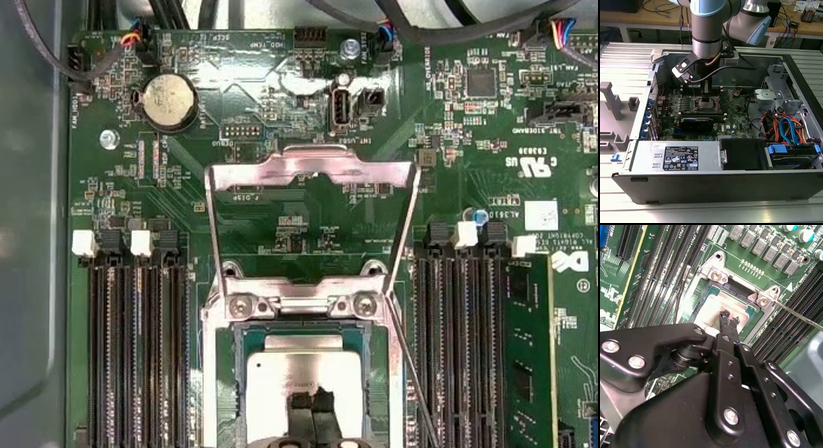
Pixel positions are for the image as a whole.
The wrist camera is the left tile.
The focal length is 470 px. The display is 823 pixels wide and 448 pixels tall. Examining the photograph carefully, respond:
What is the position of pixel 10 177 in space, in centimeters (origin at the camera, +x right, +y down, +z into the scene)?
(-9.1, -1.5, 14.1)

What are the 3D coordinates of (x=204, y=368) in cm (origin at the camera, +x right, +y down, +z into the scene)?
(-3.5, 5.5, 17.5)

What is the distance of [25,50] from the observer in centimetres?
15.0

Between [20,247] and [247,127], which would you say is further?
[247,127]

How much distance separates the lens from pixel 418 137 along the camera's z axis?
0.606 ft

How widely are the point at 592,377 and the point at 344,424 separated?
0.100m

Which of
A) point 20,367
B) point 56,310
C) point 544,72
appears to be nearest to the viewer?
point 20,367

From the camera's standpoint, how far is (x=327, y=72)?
18.3cm

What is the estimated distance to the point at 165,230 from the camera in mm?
177

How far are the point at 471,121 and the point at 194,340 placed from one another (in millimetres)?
137

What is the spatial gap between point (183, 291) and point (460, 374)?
109mm

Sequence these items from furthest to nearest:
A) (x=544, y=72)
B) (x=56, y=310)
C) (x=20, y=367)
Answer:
(x=544, y=72) > (x=56, y=310) > (x=20, y=367)

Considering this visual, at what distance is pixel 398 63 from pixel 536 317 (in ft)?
0.346

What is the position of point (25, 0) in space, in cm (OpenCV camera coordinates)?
(-9.2, -7.5, 14.9)

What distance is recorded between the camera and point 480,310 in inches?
7.10

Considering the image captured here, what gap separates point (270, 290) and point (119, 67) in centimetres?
10.5

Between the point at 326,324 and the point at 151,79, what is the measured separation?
0.113 meters

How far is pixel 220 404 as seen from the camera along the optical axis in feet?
0.576

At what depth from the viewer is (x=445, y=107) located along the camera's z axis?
0.186 m

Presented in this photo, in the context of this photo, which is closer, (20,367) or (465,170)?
(20,367)

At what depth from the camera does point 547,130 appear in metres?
0.188

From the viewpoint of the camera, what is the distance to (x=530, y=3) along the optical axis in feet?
0.669
